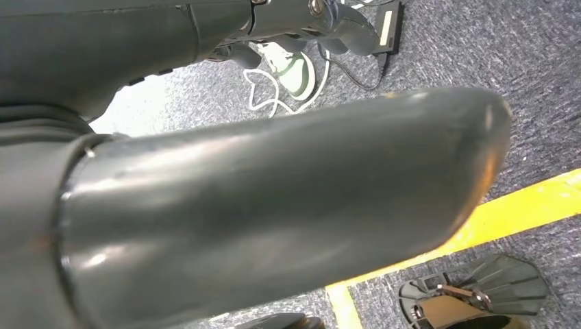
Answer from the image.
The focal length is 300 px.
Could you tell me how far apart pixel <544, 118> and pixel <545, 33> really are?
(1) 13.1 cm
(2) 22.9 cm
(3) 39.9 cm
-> 1
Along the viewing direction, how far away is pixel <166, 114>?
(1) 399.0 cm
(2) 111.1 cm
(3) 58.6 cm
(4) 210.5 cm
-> 2
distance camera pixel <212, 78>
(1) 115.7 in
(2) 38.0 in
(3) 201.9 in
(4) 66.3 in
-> 2
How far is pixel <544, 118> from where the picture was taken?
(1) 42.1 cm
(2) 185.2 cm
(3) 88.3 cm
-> 1
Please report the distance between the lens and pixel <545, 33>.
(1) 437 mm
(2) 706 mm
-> 1
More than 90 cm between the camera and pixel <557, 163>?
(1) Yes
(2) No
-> 2
